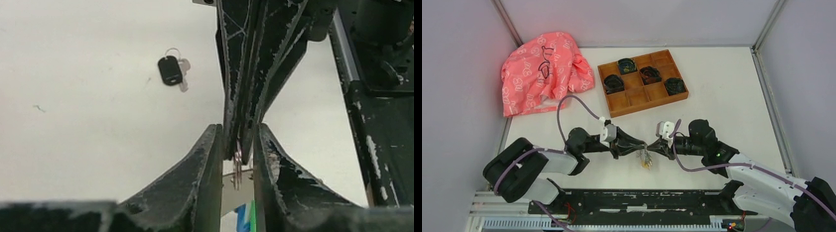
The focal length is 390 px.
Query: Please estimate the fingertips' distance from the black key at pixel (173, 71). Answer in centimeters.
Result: approximately 28.3 centimetres
